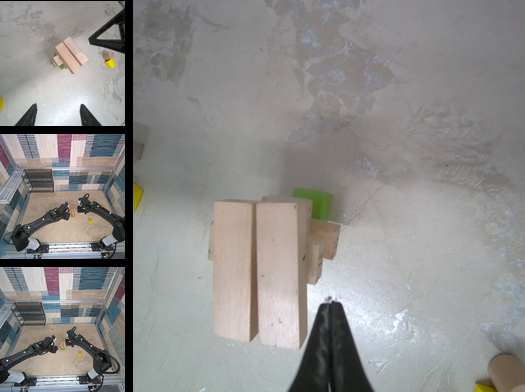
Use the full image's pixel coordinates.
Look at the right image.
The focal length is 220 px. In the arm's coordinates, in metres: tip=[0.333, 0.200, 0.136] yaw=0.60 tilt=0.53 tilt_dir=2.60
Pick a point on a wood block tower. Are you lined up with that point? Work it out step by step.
Wood block tower: pixel (258, 271)
Where the gripper would land: (358, 250)
Offset right in the image ≈ -0.045 m
Offset up in the image ≈ 0.011 m (measured parallel to the ground, though from here the point appears below the landing spot)
Image right, in the arm's axes = (cos(yaw), sin(yaw)) = (cos(0.60), sin(0.60)) = (0.825, 0.565)
Image up, in the arm's axes = (-sin(yaw), cos(yaw)) = (-0.565, 0.825)
Move = offset right · image right + offset up · image up = -0.045 · (0.825, 0.565) + 0.011 · (-0.565, 0.825) = (-0.043, -0.016) m
Goal = tip + move = (0.333, 0.200) + (-0.043, -0.016) = (0.290, 0.184) m
Distance to move = √((-0.043)² + (-0.016)²) = 0.046 m
Lined up (within 0.02 m)? 0.046 ≥ 0.02, so no
